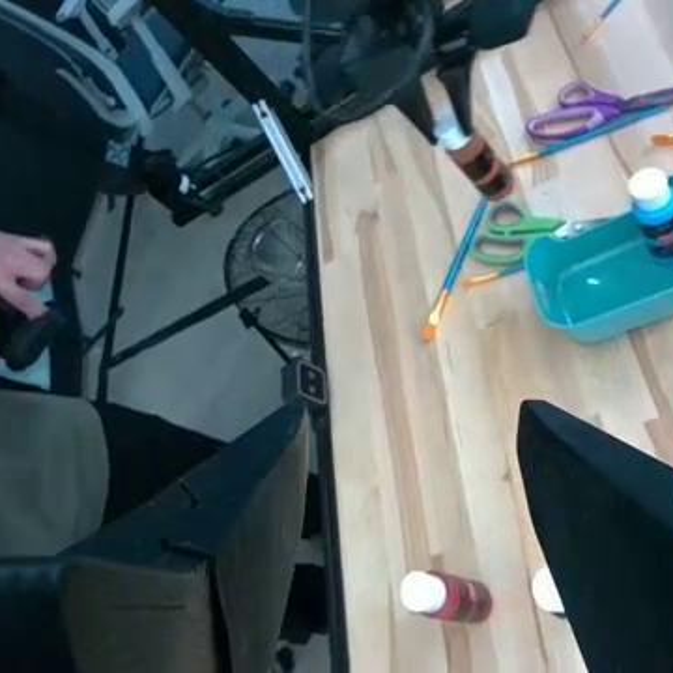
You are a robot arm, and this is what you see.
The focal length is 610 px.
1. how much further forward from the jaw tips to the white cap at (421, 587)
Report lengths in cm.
I'd say 24.3 cm.
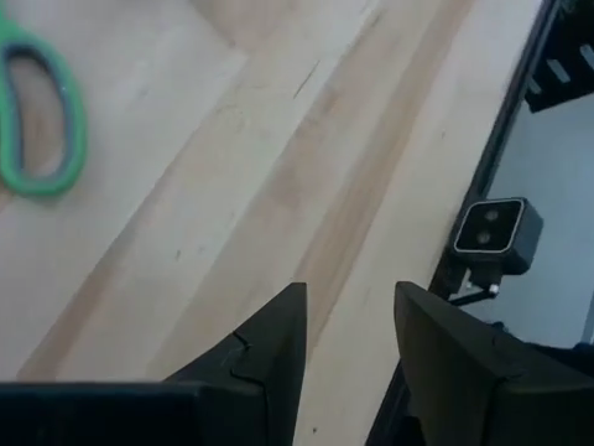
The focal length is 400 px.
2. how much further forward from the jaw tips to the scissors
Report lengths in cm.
I'd say 9.0 cm.
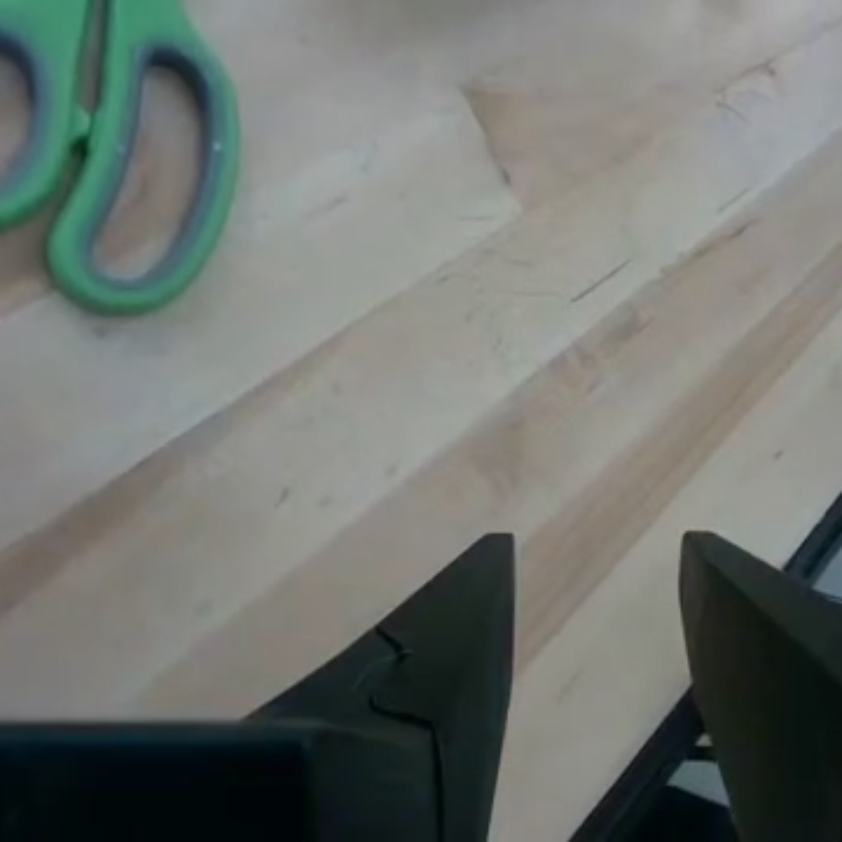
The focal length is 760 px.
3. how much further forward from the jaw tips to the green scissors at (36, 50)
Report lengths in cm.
I'd say 9.1 cm.
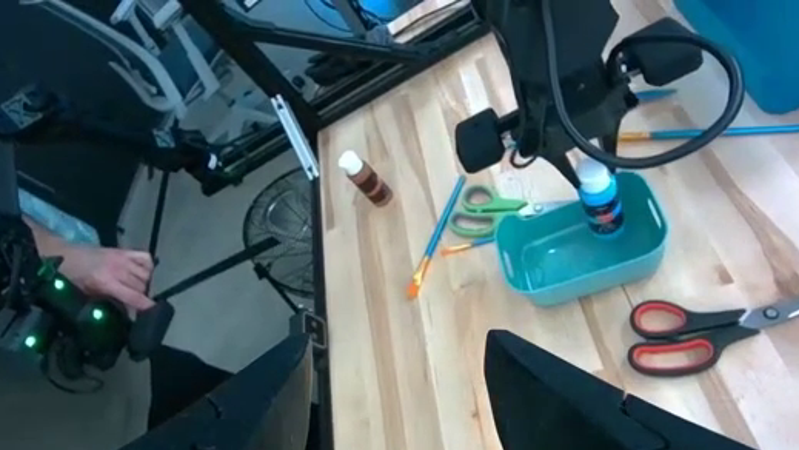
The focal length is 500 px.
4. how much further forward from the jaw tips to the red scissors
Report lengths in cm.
I'd say 29.6 cm.
